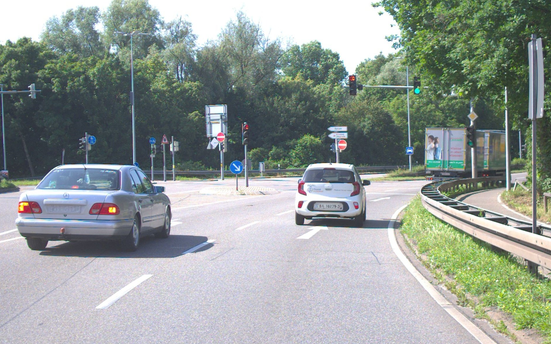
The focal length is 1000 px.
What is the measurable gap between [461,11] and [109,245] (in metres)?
12.7

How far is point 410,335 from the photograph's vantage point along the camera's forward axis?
904 cm

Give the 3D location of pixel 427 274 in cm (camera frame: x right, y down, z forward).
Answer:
(217, 145, 1427)

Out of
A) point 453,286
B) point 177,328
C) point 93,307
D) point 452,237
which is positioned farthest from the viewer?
point 452,237

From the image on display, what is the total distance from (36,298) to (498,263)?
19.1ft

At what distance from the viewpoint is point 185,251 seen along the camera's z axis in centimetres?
1739

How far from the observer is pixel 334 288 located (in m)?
12.4

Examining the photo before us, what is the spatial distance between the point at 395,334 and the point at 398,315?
3.74 feet

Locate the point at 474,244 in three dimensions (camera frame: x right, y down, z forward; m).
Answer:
(3.11, 1.13, 15.66)

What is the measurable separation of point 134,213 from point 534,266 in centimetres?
682

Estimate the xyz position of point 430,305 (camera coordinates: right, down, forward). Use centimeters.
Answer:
(174, 148, 1119)

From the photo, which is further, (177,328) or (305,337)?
(177,328)

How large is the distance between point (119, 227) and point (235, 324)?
228 inches

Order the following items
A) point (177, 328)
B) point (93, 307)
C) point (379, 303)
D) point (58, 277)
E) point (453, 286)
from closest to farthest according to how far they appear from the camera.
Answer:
point (177, 328)
point (93, 307)
point (379, 303)
point (453, 286)
point (58, 277)

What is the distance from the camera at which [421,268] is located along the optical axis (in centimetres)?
1516

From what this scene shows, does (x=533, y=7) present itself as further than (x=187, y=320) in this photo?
Yes

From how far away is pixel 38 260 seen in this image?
1535 cm

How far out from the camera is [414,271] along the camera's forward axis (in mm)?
14527

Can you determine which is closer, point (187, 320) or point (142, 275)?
point (187, 320)

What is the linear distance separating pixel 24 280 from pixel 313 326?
4.84m

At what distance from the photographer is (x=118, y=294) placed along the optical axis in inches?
454

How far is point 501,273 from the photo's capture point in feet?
37.4

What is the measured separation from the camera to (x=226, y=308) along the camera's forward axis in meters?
10.6
